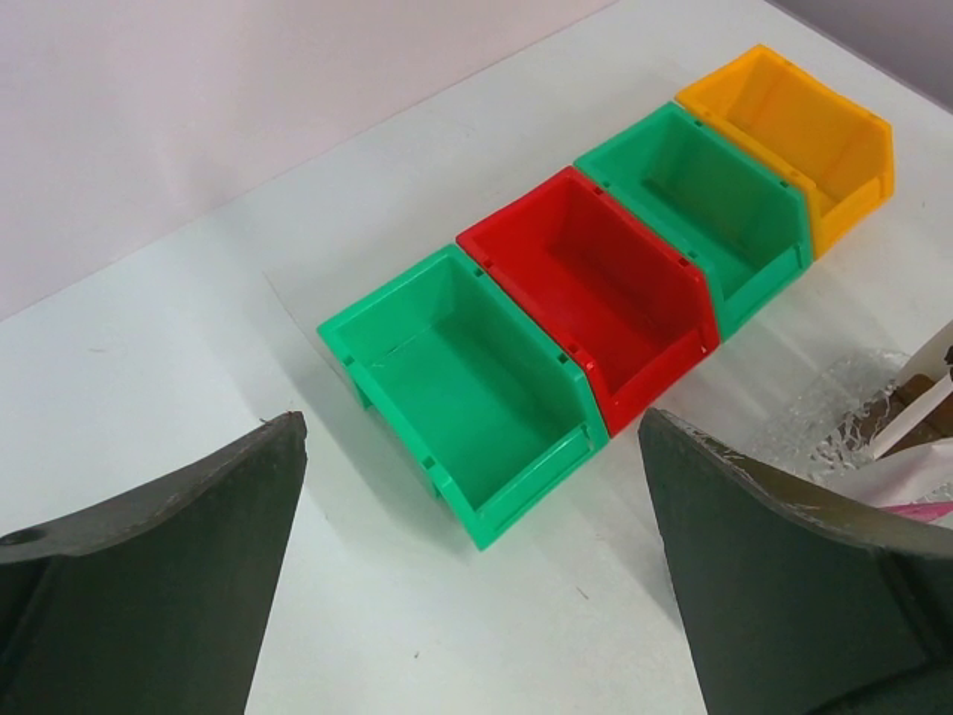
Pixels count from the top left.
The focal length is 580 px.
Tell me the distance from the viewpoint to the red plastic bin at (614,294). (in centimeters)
Roughly 50.8 cm.

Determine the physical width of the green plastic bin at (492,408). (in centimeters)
Roughly 12.0 cm.

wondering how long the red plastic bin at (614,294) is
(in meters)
Roughly 0.184 m.

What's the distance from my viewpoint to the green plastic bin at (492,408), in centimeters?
Roughly 45.9 cm.

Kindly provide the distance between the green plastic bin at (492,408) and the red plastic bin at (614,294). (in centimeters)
Roughly 15.2 cm.

